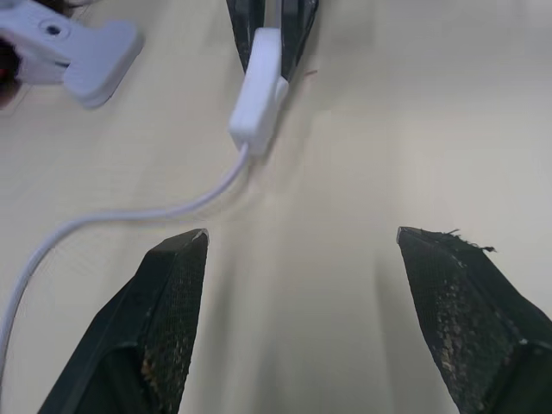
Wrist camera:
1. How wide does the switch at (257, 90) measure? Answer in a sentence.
The width across the switch at (257, 90) works out to 2.1 centimetres.
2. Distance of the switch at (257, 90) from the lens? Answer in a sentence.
Judging by eye, the switch at (257, 90) is 15.0 centimetres from the camera.
